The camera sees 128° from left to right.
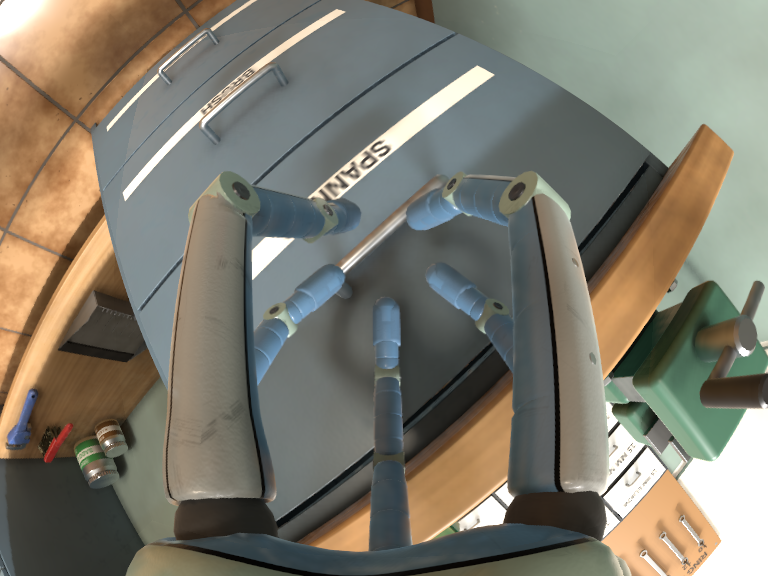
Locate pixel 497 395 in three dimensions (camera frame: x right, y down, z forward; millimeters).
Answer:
(61, 58, 171)

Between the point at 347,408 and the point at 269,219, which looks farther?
the point at 347,408

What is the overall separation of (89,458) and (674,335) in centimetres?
146.0

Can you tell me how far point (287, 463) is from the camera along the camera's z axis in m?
0.221

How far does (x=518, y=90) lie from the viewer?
0.873ft

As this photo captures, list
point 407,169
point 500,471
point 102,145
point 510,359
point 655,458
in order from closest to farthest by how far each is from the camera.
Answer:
point 510,359 → point 500,471 → point 407,169 → point 102,145 → point 655,458

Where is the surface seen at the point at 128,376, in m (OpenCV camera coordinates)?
(-0.783, 0.271, 0.826)

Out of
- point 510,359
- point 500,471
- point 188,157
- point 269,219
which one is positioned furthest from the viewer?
point 188,157

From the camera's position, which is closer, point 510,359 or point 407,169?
point 510,359

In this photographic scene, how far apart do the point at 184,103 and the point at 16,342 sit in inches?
38.30

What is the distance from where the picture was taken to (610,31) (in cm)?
45.0

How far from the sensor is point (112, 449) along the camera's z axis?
80.4cm

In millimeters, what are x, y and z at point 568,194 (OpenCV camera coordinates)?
(142, -72, 231)

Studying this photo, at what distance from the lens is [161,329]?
27.6 cm

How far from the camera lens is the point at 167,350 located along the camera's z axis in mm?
268

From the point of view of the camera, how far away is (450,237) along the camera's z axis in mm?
241

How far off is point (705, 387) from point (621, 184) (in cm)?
17.4

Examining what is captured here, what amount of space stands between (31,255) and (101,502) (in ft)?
3.012

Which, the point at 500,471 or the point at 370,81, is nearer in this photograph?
the point at 500,471

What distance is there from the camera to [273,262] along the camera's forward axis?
0.266m

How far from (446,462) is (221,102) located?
1.222 ft

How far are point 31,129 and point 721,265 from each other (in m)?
1.640

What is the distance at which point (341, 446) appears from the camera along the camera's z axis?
21.7 centimetres
